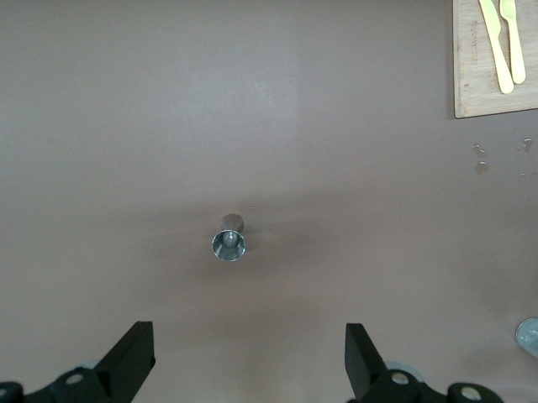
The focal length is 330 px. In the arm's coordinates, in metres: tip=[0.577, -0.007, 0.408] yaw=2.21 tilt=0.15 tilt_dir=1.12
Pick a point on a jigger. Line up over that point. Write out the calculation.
Jigger: at (229, 239)
Where the gripper would land: (248, 188)
Error right in the picture ≈ -0.036 m
Error up in the picture ≈ -0.078 m
Picture right, in the arm's axes = (cos(yaw), sin(yaw)) = (cos(2.21), sin(2.21)) = (-0.597, 0.803)
Picture up, in the arm's axes = (-sin(yaw), cos(yaw)) = (-0.803, -0.597)
Move = error right · picture right + error up · picture up = -0.036 · (-0.597, 0.803) + (-0.078) · (-0.803, -0.597) = (0.084, 0.018) m
Goal = tip + move = (0.577, -0.007) + (0.084, 0.018) = (0.661, 0.011) m
Length of the move = √(0.084² + 0.018²) = 0.086 m
Lined up before the move (within 0.02 m)? 0.086 ≥ 0.02, so no
